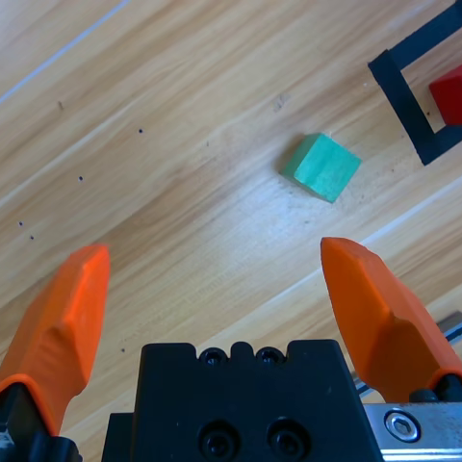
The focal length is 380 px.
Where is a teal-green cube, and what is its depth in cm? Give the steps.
Location: (322, 166)
Opposite edges: (296, 149), (347, 183)
Size in pixels = √((347 - 296)² + (183 - 149)²) = 61 px
Physical size ≈ 5.0 cm
Depth = focal length · physical size / size in pixels = 380 · 5.0 / 61 = 31.1 cm
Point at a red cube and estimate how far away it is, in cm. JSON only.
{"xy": [459, 93], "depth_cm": 29.0}
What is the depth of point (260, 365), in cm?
7.6
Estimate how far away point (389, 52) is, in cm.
31.4
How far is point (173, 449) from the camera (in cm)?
6.1
